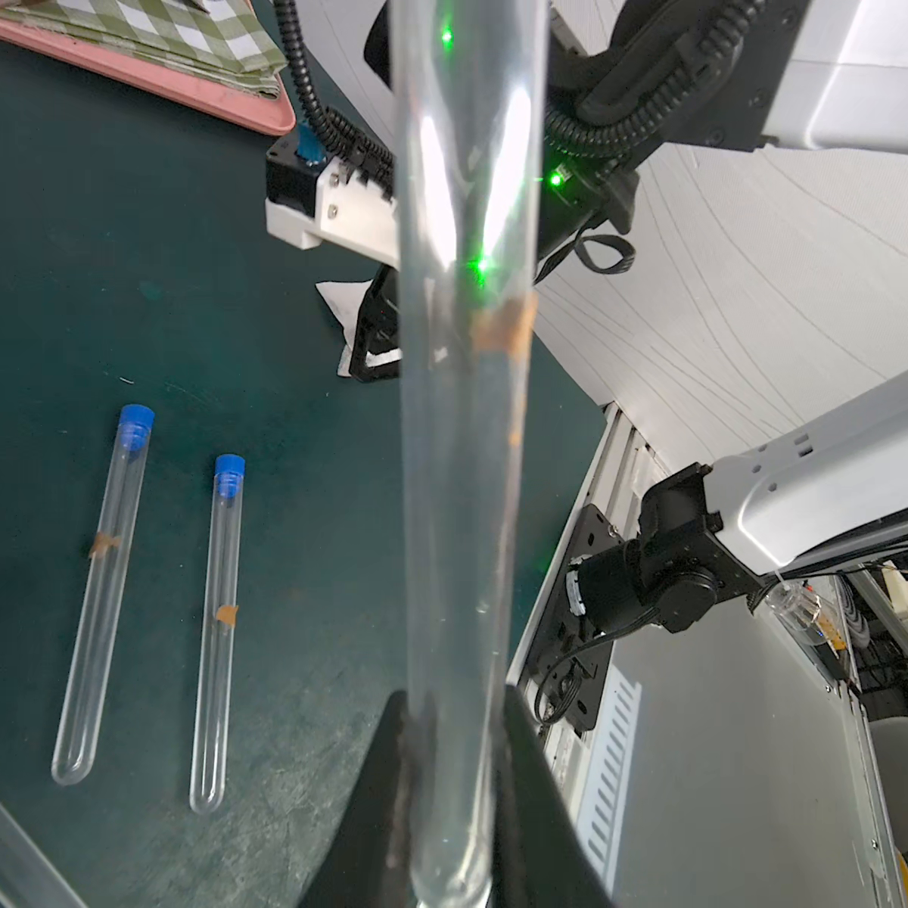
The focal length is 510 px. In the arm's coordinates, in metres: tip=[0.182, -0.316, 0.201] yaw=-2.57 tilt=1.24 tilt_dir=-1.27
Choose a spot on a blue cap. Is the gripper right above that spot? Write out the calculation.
Blue cap: at (133, 433)
Spot straight below the gripper: (169, 806)
Error right in the picture ≈ -0.068 m
Error up in the picture ≈ 0.146 m
Picture right, in the arm's axes = (cos(yaw), sin(yaw)) = (cos(-2.57), sin(-2.57)) = (-0.841, -0.541)
Picture up, in the arm's axes = (-sin(yaw), cos(yaw)) = (0.541, -0.841)
Move = error right × picture right + error up × picture up = -0.068 × (-0.841, -0.541) + 0.146 × (0.541, -0.841) = (0.136, -0.086) m
Goal = tip + move = (0.182, -0.316) + (0.136, -0.086) = (0.318, -0.402) m
Length of the move = √(0.136² + (-0.086)²) = 0.161 m
Lined up (within 0.02 m)? 0.161 ≥ 0.02, so no
